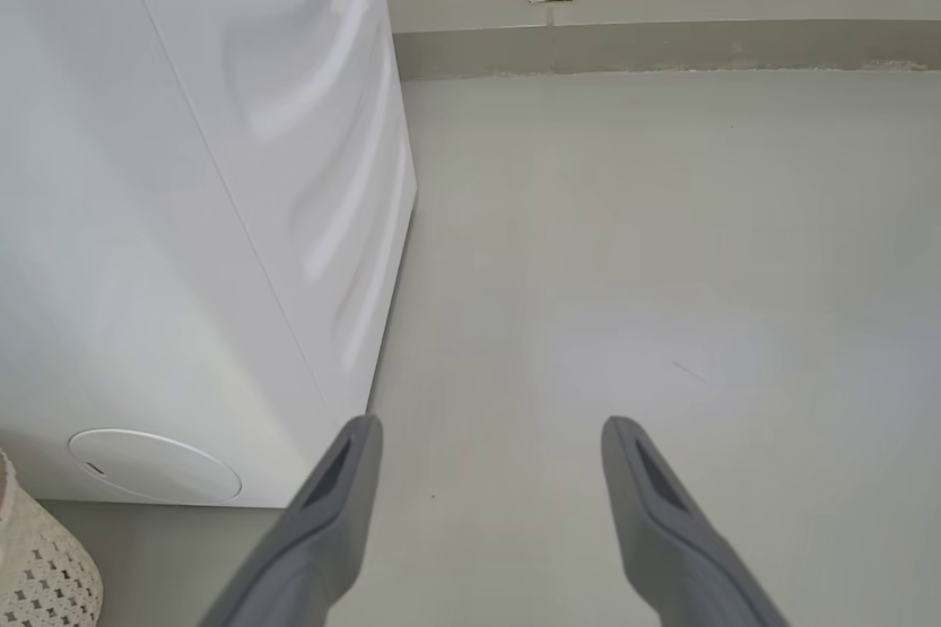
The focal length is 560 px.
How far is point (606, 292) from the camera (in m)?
0.54
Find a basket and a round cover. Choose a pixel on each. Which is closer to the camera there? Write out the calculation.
Basket: pixel (34, 602), depth: about 30.3 cm
Round cover: pixel (155, 466), depth: about 34.9 cm
Depths: 30.3 < 34.9
Closer to the camera: basket
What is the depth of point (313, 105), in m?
0.33
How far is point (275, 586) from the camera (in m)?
0.07
